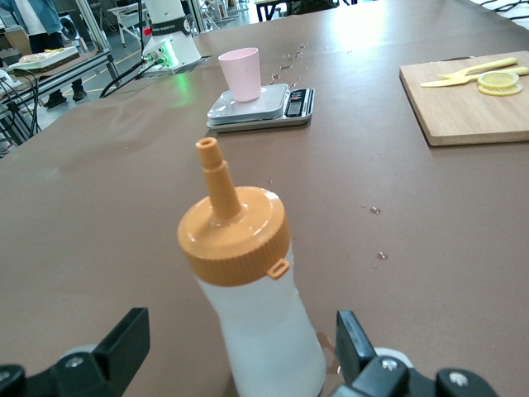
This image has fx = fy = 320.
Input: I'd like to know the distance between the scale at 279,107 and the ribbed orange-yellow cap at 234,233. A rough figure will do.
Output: 48 cm
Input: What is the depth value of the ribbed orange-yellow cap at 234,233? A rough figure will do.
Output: 14 cm
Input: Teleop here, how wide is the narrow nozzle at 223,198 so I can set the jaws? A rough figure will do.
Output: 1 cm
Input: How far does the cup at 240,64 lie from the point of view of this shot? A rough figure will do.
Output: 57 cm
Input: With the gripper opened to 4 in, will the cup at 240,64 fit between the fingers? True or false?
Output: true
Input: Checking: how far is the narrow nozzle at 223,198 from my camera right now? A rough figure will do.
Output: 14 cm
